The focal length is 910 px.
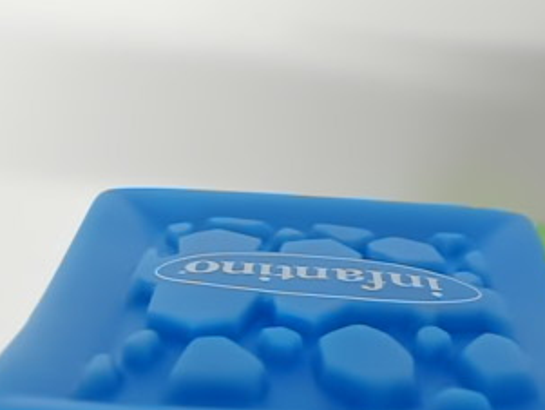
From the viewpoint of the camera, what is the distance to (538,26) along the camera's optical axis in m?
0.237

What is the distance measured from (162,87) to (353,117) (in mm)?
52

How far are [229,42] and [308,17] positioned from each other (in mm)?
22

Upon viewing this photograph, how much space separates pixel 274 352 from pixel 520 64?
180mm

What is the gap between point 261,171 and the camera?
253mm

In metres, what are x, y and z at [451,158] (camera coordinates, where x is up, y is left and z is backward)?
(0.013, -0.049, -0.250)

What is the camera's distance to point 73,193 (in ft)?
0.847

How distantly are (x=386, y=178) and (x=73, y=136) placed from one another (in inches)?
3.41

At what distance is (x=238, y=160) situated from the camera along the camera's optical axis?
9.95 inches

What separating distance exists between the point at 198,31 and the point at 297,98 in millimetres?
32

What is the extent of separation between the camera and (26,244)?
264 mm

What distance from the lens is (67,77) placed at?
248 millimetres

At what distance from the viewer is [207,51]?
0.799 feet

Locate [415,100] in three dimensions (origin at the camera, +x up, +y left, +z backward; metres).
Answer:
(0.028, -0.039, -0.245)

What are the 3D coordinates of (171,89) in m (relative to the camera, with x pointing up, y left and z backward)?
(0.031, 0.027, -0.247)

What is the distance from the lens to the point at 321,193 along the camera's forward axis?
0.259 metres

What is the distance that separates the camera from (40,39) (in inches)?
9.63
